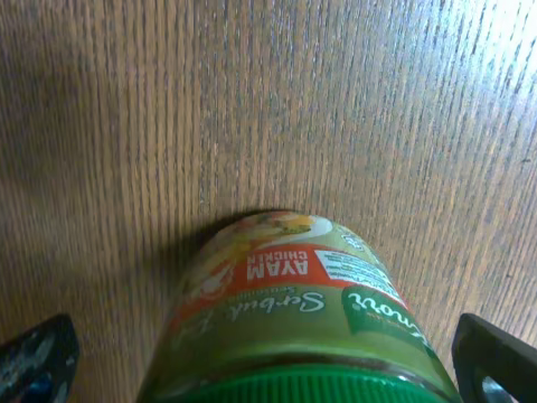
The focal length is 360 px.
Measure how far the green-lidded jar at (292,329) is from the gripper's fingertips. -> From the end effector fingertips to the green-lidded jar at (292,329) it is 4.0 centimeters.
